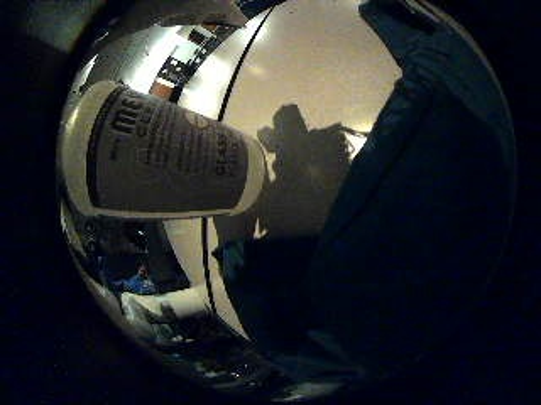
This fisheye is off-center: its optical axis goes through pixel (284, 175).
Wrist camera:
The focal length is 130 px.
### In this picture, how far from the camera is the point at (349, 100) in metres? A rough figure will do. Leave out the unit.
0.08

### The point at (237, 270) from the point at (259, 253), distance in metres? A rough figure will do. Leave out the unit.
0.03

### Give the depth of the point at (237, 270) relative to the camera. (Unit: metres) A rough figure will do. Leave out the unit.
0.09

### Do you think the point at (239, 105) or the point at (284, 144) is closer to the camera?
point at (284, 144)

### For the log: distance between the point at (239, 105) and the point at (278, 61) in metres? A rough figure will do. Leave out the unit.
0.08

